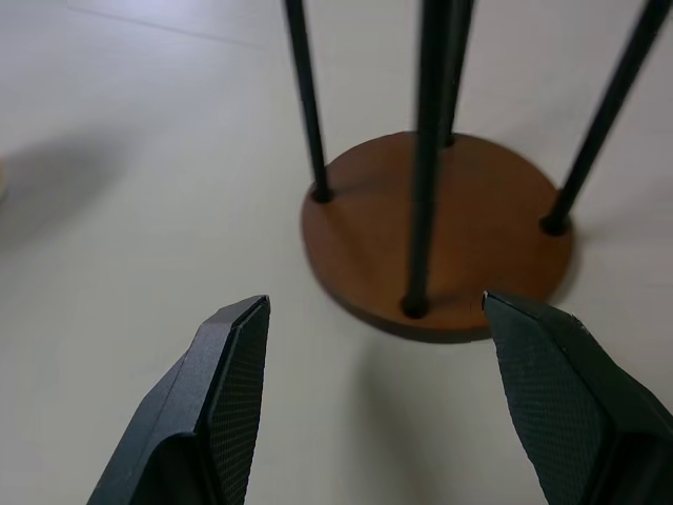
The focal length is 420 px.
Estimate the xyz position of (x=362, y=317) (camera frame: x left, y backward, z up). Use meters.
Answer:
(-0.010, -0.149, -0.022)

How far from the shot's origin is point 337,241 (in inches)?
6.57

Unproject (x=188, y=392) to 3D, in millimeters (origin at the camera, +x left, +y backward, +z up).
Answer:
(23, -65, -22)

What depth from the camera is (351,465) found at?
0.387 ft

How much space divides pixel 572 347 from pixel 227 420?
0.195 feet

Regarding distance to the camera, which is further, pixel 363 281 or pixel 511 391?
pixel 363 281

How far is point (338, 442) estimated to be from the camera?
0.122m

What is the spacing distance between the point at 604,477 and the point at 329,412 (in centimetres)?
8.0

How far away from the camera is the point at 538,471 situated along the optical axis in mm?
76

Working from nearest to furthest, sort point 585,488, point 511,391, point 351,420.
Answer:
1. point 585,488
2. point 511,391
3. point 351,420

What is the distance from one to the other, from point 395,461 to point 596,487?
6.4 cm

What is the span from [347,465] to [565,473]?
0.213 feet

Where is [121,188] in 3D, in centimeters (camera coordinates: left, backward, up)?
(10.6, -20.6, 3.3)

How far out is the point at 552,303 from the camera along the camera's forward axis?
0.473ft

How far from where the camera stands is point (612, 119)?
128mm

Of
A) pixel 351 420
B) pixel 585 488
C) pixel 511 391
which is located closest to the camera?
pixel 585 488

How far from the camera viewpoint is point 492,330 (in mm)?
100

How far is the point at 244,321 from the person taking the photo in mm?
82

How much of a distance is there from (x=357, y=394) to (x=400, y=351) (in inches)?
0.80

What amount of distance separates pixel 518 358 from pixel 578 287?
0.080 meters

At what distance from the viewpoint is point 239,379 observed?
74mm

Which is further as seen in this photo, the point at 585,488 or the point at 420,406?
the point at 420,406

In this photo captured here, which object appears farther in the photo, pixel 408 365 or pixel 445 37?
pixel 408 365
